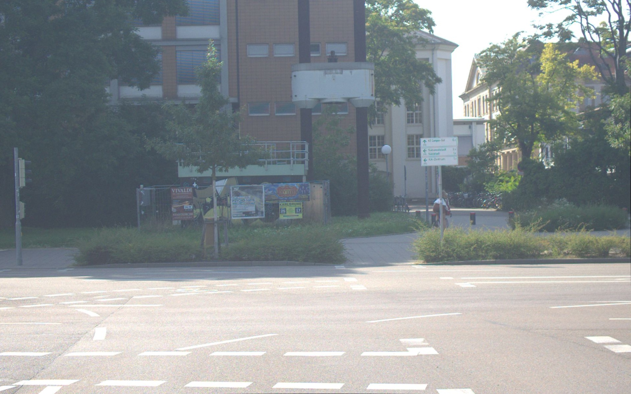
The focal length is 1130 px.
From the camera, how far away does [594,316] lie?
45.6 ft

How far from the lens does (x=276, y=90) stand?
69.6m

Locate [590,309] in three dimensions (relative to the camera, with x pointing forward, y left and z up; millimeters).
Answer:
(14992, -3693, -1536)

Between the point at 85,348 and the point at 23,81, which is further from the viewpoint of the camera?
the point at 23,81

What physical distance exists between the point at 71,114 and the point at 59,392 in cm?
3517

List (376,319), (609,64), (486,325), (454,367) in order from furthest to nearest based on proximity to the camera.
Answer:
(609,64) → (376,319) → (486,325) → (454,367)

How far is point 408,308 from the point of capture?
15341 mm

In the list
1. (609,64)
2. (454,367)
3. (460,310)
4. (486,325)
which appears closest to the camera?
(454,367)

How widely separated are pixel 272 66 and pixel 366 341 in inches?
2325

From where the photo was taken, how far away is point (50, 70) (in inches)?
1769

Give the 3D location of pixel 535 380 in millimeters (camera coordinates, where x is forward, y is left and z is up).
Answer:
(8832, -1740, -1463)

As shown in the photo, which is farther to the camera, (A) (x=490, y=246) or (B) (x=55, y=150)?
(B) (x=55, y=150)

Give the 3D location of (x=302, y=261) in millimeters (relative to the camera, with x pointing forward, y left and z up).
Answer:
(30647, 296, -1866)

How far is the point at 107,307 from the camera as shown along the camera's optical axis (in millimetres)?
17408

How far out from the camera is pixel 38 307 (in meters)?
17.4

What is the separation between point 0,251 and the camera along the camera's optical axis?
39.1 meters

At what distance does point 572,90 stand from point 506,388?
204 feet

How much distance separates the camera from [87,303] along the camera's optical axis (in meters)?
18.1

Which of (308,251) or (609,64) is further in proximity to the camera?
(609,64)

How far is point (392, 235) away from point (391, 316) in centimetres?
2637

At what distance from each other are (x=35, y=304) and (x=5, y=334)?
532 cm

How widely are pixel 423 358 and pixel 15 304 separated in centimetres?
1036

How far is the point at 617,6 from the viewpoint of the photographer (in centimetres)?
6183
